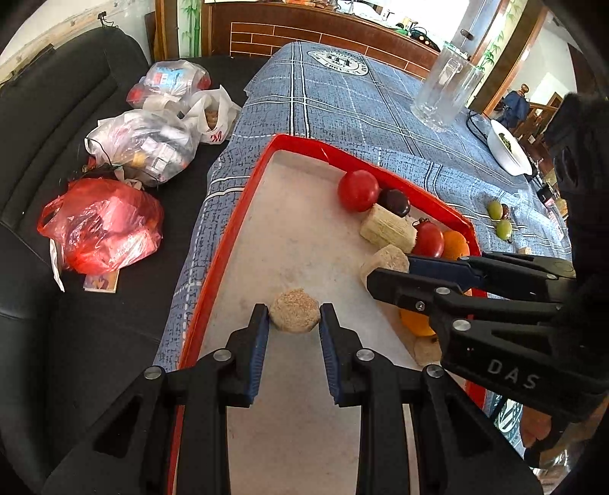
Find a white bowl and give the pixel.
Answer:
(508,147)

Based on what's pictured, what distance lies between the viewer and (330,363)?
0.084 meters

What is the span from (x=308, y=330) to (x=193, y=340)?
0.055 meters

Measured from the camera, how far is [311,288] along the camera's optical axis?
14.1 cm

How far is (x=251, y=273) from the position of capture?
13.4 centimetres

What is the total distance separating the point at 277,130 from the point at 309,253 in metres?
0.135

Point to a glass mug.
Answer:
(443, 90)

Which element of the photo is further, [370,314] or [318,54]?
[318,54]

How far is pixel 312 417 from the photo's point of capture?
4.28 inches

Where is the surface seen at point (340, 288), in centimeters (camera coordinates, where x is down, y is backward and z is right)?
(2.4, -14.6, 3.1)

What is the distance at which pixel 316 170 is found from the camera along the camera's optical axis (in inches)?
6.66

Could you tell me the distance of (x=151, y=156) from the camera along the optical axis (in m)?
0.462

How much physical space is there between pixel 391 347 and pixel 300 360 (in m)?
0.063

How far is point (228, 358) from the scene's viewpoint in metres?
0.075

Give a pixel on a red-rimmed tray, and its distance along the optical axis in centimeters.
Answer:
(227, 236), 11.5 centimeters

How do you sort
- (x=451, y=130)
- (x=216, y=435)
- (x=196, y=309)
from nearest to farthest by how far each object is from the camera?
(x=216, y=435)
(x=196, y=309)
(x=451, y=130)

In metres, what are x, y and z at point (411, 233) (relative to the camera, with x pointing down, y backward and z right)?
(-0.012, -0.148, 0.082)

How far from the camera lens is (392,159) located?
20.6 cm

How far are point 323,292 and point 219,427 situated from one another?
0.104 metres

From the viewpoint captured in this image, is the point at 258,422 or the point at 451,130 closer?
the point at 258,422
